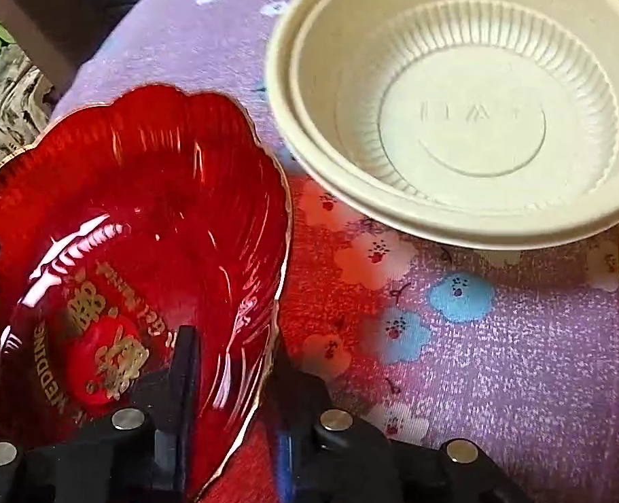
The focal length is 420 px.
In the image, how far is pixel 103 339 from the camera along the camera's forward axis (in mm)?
150

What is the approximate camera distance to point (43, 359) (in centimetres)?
15.0

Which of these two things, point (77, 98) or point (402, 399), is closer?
point (402, 399)

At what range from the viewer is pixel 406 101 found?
16.8cm

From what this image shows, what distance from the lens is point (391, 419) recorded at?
0.120m

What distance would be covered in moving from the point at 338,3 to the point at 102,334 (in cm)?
16.7

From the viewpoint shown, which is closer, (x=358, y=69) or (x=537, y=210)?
(x=537, y=210)

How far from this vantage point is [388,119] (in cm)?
16.7

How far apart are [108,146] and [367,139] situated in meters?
0.114

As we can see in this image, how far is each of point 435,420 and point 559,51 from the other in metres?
0.151

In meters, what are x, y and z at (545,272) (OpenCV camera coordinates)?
(0.080, 0.008, 0.124)

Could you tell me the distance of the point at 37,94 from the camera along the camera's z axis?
46.04 inches

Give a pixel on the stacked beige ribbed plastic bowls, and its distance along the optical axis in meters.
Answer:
(473, 85), 0.160 meters

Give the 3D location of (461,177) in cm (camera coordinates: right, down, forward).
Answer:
(5.7, -2.6, 14.7)

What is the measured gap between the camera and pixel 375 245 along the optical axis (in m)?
0.148

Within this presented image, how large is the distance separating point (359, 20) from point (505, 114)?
7.2cm

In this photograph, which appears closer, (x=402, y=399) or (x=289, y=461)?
(x=289, y=461)

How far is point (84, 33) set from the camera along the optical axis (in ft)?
3.295
